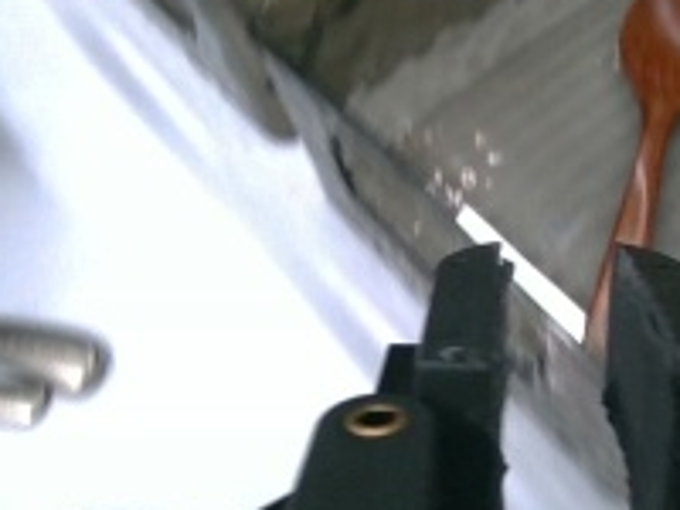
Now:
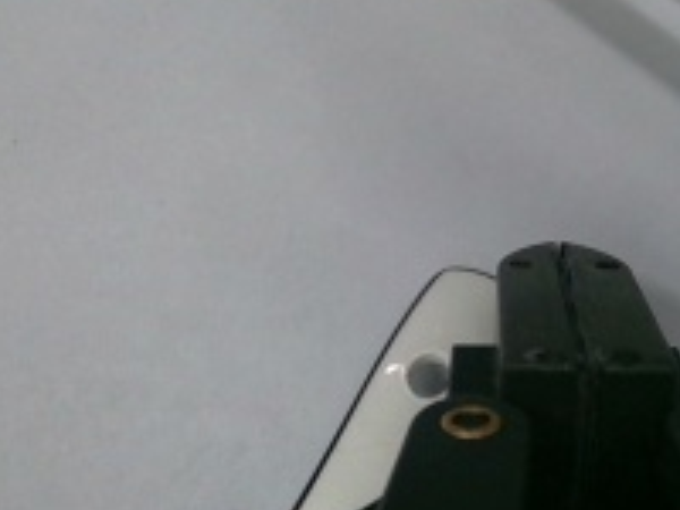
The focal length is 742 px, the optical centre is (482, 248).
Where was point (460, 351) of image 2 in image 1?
on the gripper
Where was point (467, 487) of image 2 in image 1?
on the gripper
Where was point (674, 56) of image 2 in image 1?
out of view
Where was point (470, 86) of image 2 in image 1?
out of view
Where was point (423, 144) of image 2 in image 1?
out of view
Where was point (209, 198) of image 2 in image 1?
out of view
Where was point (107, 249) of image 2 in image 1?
out of view
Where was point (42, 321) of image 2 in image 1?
out of view
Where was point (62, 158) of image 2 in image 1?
out of view
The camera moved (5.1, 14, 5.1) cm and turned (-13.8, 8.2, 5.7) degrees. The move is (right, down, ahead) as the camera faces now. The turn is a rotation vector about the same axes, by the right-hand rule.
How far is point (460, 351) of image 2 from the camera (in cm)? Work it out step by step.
In image 1: it moves with the camera, so can't triangulate
Depth ≈ 8.3 cm
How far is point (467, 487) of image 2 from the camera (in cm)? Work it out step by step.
In image 1: it moves with the camera, so can't triangulate
Depth ≈ 6.0 cm
